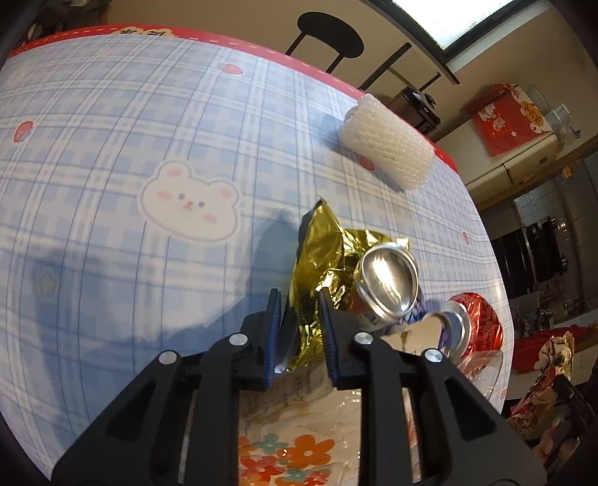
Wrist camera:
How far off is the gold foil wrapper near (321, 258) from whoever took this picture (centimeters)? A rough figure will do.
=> Roughly 12 centimeters from the viewpoint.
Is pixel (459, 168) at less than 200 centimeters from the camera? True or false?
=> true
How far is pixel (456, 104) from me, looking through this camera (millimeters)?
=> 1195 millimeters, roughly.
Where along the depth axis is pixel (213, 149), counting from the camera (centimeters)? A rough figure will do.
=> Pixel (213, 149) sits about 15 centimeters away.
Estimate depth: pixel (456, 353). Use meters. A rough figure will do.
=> Pixel (456, 353) sits about 0.15 meters away.
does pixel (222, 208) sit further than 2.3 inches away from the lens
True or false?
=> true
